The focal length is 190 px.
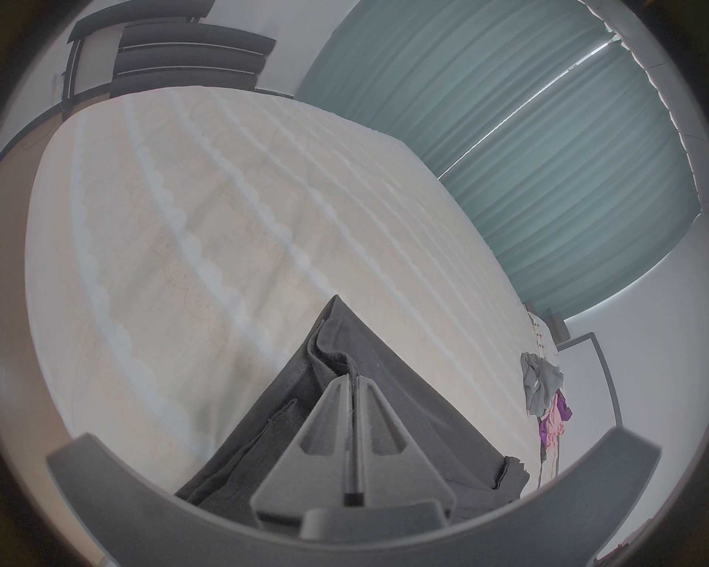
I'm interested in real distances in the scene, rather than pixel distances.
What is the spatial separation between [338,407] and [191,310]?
0.113m

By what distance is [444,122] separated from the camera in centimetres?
108.4

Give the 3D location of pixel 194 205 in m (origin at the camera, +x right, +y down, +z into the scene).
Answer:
(-0.138, -0.069, 0.129)

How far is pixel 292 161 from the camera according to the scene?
0.238 metres

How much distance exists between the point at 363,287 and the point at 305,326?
0.272 feet

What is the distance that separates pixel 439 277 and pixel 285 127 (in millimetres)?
398

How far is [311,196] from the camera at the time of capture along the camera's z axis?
0.739 ft

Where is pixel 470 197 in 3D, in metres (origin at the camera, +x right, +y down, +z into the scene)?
(0.896, -0.668, 1.253)

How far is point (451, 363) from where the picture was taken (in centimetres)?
24.4

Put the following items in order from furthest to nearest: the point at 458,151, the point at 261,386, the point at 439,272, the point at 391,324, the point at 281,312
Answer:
the point at 458,151 → the point at 439,272 → the point at 391,324 → the point at 281,312 → the point at 261,386

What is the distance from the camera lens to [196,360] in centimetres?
9.3

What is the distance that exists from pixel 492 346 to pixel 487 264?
1.623ft

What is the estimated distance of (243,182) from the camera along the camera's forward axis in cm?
17.1

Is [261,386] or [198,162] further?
[198,162]

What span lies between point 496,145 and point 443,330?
1562 mm

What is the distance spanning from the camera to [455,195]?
1.303 meters

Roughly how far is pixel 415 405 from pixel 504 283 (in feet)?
3.317

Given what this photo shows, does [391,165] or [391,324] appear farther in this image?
[391,165]

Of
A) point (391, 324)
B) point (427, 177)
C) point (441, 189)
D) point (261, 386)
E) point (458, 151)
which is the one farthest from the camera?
point (458, 151)

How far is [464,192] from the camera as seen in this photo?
1262mm

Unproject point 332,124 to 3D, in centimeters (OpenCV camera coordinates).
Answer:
(-5.8, -44.6, 43.6)

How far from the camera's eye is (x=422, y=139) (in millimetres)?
1227

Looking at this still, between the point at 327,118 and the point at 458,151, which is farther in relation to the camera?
the point at 458,151
